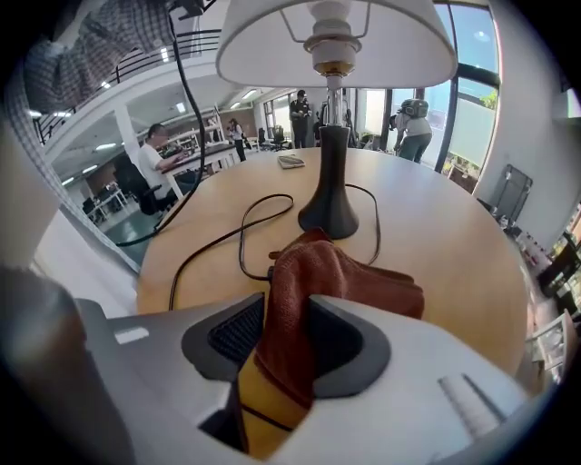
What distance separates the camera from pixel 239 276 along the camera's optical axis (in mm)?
147

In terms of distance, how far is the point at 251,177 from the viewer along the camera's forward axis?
0.398 meters

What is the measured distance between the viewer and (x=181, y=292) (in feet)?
0.427

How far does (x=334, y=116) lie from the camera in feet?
9.455

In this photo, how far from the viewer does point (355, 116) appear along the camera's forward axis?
2.873 meters

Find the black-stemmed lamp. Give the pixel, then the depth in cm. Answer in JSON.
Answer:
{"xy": [328, 182], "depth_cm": 16.0}

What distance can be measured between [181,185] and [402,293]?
1885 mm

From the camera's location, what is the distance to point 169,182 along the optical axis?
1054mm

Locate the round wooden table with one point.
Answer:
(454,237)

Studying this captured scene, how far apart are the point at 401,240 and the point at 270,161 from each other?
52.4 centimetres

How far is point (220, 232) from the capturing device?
21.1cm

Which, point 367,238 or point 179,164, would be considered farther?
point 179,164

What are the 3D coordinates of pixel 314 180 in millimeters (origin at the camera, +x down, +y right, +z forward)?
(-123, 65, 334)

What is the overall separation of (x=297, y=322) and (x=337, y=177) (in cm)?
15.6

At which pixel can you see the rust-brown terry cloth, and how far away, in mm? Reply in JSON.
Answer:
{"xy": [349, 273], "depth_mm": 114}

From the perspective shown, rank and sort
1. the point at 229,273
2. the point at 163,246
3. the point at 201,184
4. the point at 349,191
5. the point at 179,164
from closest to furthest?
the point at 229,273 → the point at 163,246 → the point at 349,191 → the point at 201,184 → the point at 179,164

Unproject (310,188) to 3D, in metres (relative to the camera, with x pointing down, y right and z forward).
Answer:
(-0.090, 0.049, 0.298)

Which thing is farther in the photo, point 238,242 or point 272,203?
point 272,203

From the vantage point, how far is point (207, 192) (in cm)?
36.1

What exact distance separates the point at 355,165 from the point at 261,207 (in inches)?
14.07
